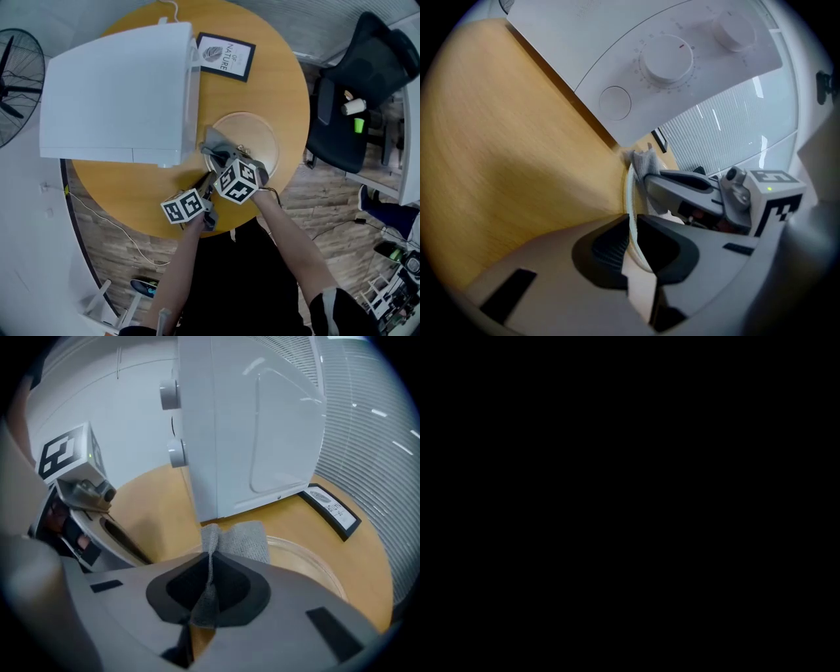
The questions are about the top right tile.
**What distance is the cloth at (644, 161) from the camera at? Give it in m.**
0.135 m

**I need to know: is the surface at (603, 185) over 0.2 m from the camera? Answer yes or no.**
No

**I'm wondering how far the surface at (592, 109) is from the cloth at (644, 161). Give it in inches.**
3.7 in

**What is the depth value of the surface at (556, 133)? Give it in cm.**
8.4 cm

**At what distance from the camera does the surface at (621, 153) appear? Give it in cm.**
15.7 cm

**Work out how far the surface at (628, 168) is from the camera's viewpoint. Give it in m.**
0.156 m

